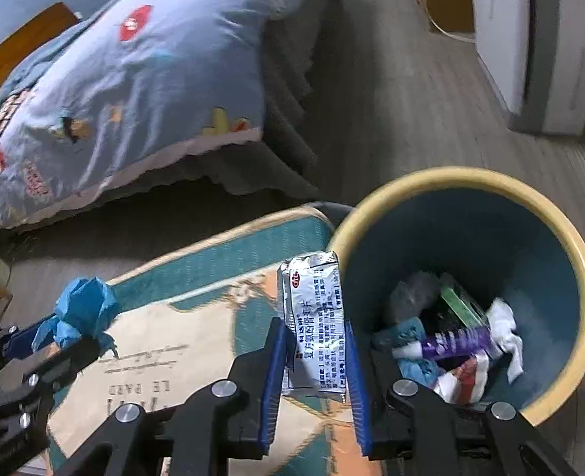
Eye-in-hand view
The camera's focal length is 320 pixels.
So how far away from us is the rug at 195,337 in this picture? 33.5 cm
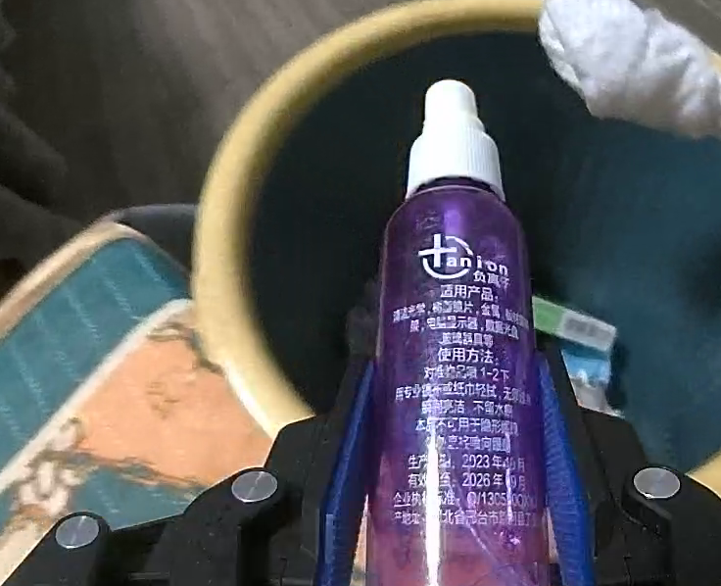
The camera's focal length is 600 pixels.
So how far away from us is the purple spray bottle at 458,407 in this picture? 9.7 cm
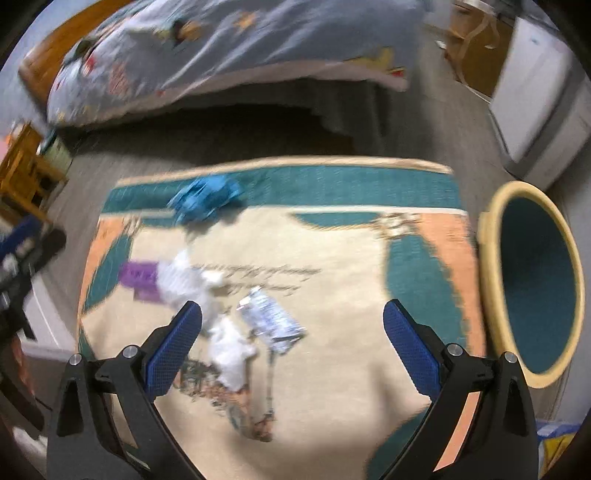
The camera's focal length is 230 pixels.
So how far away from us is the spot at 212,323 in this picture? 17.7 cm
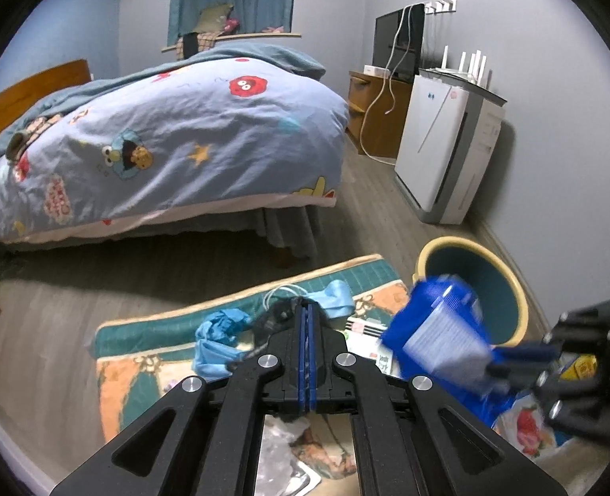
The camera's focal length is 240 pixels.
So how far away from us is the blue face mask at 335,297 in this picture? 33.0 cm
